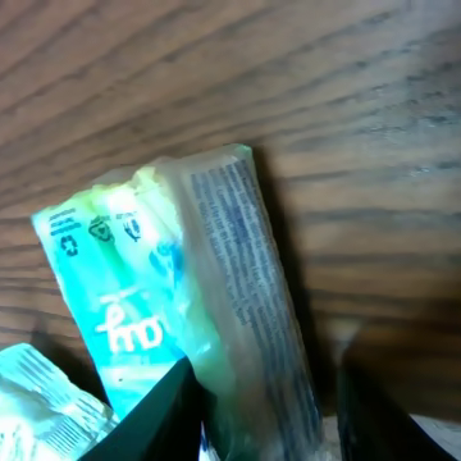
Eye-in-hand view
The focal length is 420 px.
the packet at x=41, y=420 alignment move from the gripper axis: 7.7 centimetres left / 4.0 centimetres down.
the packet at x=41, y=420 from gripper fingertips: 8.9 centimetres.
